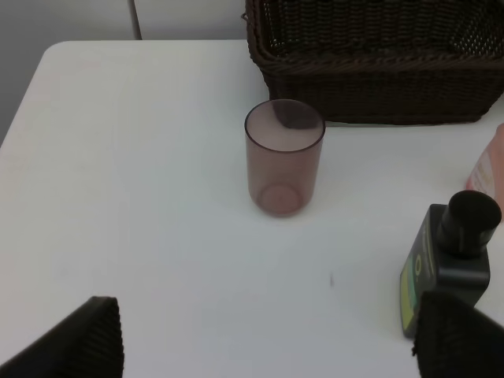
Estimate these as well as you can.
[request] What is the position of the translucent pinkish cup expressed in the camera frame? Axes: x right, y down, z forward. Answer in centimetres.
[reply] (2.7, -5.8, 43.9)
